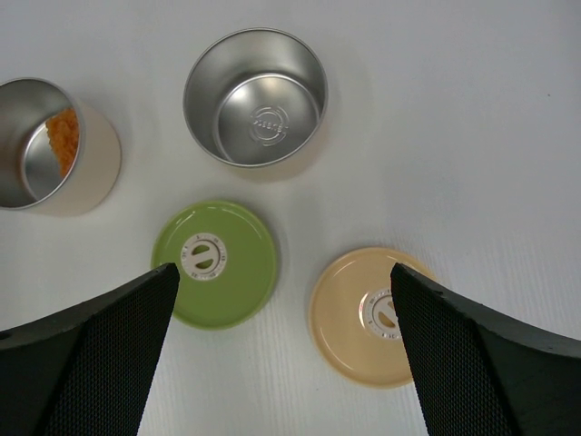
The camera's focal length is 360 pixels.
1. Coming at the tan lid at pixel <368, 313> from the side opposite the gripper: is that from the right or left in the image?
right
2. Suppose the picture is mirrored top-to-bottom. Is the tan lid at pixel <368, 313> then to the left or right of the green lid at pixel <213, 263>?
right
